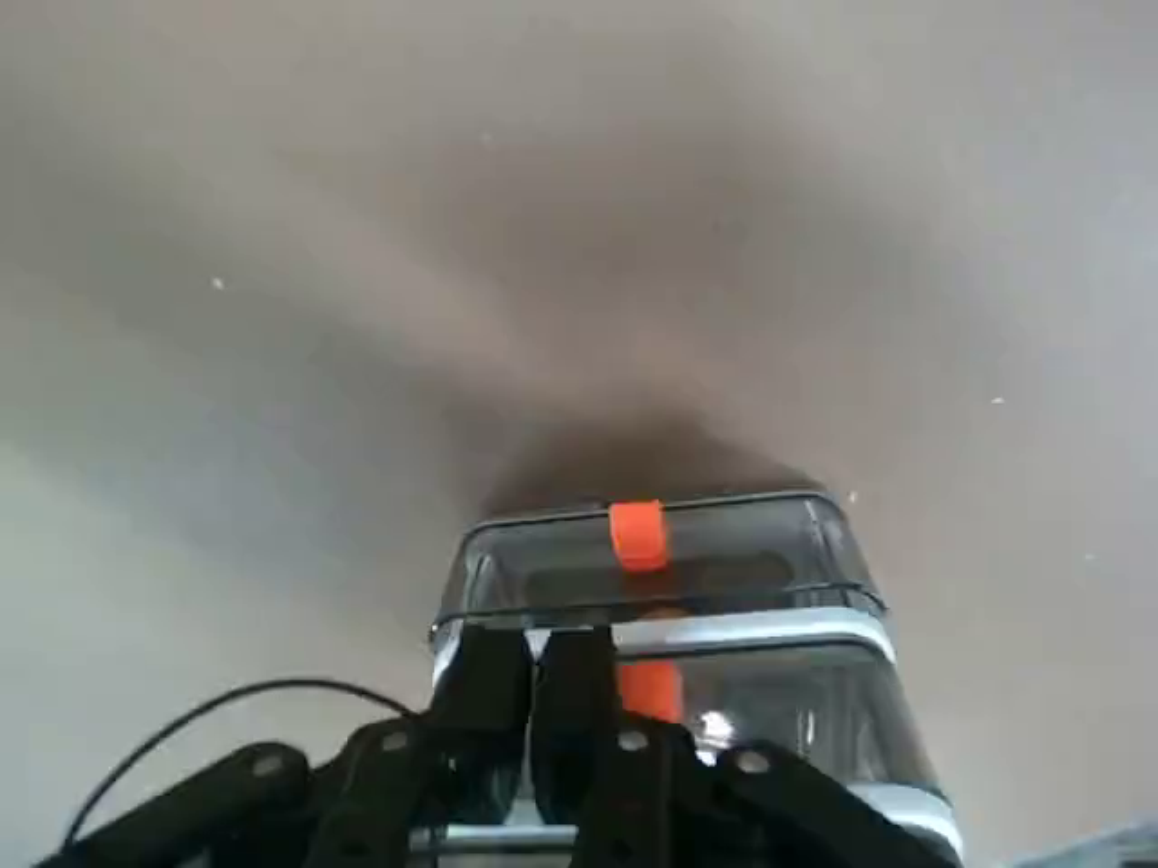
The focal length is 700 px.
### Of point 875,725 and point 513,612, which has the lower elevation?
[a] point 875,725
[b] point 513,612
b

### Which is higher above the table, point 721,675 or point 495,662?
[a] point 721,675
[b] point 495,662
b

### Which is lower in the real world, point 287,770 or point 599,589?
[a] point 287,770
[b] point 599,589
b

